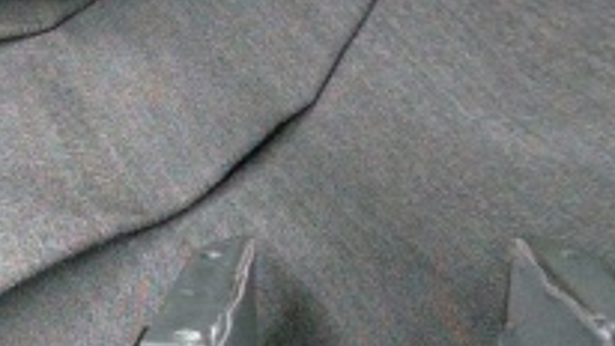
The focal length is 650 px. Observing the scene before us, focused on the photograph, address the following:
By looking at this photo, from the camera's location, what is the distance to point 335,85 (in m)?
0.161

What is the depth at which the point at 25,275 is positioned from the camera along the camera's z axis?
127 mm

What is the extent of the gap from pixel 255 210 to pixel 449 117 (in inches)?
1.90

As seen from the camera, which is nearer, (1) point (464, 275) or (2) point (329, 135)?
(1) point (464, 275)

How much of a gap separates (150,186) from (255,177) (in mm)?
24

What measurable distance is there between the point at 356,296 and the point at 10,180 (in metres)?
0.087

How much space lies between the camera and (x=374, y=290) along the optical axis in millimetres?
120

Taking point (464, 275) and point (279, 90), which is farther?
point (279, 90)

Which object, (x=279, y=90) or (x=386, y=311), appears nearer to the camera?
(x=386, y=311)

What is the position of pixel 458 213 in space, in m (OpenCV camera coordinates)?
(0.029, 0.008, 0.125)

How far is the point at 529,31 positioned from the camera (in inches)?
5.83

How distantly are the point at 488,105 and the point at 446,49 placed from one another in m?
0.017

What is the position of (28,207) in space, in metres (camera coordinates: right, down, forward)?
(-0.061, 0.008, 0.144)

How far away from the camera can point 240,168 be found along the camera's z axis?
15.4 cm

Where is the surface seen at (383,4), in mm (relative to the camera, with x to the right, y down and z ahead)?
(19, -41, 162)

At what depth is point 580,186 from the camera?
4.72 inches

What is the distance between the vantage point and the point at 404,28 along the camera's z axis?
0.521ft

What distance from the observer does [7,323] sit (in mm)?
129

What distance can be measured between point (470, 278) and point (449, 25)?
65 mm

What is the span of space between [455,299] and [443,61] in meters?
0.061

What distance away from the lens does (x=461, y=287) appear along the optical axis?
0.118m
